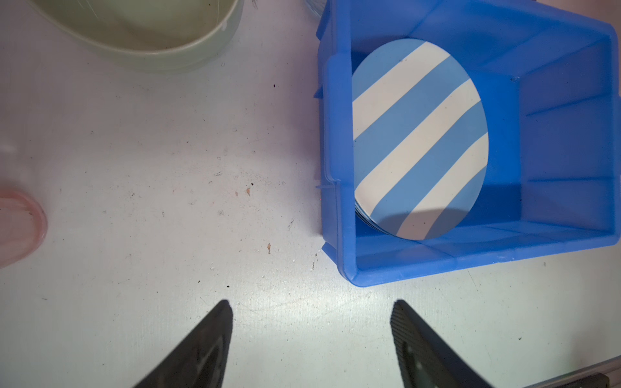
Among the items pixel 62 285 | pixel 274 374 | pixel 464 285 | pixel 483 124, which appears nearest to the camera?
pixel 62 285

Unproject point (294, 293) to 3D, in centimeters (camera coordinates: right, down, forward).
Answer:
(-2.1, 11.2, 25.3)

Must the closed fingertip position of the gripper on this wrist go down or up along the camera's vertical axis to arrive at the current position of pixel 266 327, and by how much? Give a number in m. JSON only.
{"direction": "down", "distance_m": 0.093}

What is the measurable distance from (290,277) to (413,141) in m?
0.200

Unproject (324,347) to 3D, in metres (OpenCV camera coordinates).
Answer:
(0.014, 0.177, 0.262)

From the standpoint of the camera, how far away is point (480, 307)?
32.9 centimetres

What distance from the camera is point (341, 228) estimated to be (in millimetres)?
166

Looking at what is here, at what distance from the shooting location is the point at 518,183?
34.5 centimetres

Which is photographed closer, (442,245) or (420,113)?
(442,245)

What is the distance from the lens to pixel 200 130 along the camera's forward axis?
0.740 ft

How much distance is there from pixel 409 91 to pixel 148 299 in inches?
13.24

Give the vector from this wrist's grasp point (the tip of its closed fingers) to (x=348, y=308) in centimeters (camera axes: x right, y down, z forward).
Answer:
(4.5, 8.6, 17.7)

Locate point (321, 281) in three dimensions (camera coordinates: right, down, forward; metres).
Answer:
(0.011, 0.102, 0.261)

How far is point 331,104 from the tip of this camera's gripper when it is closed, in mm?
131

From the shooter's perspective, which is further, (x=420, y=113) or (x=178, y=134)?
(x=420, y=113)

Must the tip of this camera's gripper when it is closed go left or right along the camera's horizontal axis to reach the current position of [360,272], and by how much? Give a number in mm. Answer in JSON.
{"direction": "right", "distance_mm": 38}

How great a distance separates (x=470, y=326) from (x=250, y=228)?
350 millimetres

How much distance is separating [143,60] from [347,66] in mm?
151

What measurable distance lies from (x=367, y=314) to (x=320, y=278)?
0.262ft

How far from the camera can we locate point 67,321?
197mm

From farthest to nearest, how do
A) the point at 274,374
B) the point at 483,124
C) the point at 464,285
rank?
1. the point at 464,285
2. the point at 483,124
3. the point at 274,374

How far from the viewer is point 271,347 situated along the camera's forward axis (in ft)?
0.806

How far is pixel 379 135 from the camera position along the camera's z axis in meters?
0.226

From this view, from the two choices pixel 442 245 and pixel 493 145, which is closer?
pixel 442 245

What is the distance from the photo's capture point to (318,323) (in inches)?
10.25

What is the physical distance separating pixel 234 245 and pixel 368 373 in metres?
0.230

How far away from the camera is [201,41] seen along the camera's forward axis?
0.163m
